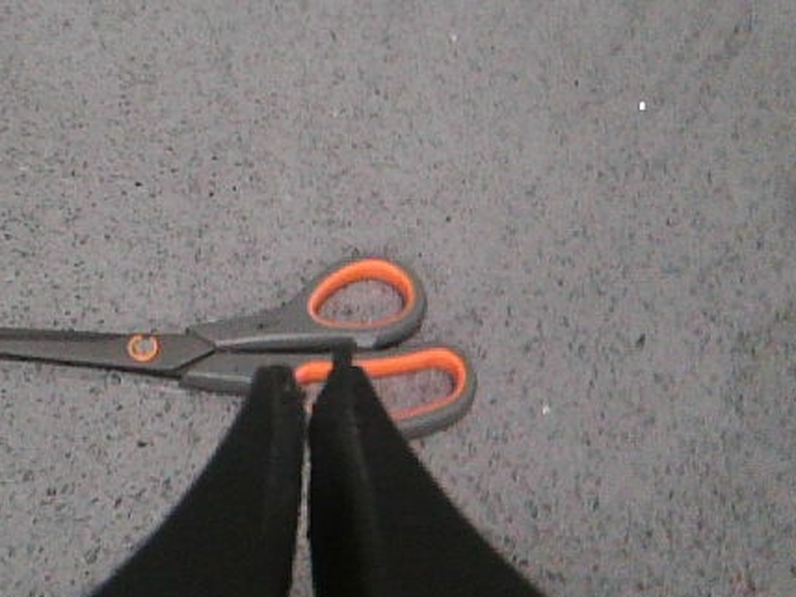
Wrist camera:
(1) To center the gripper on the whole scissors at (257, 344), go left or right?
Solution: Left.
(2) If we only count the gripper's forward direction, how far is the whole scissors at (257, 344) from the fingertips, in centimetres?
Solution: About 19.2 centimeters.
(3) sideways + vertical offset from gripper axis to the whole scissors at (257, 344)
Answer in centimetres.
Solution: Left 1.7 centimeters, down 10.3 centimeters.
